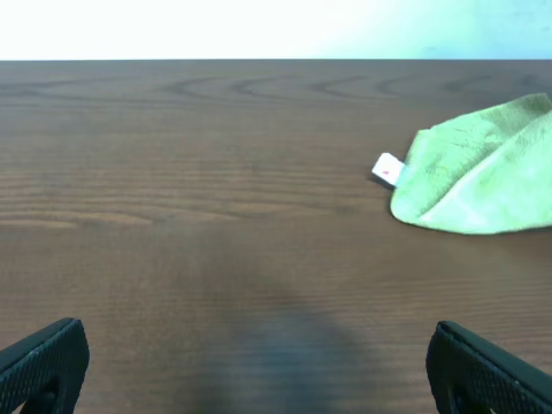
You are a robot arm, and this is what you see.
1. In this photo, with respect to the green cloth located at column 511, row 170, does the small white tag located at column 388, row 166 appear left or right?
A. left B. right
A.
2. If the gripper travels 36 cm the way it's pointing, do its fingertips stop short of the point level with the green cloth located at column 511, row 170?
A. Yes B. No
B.
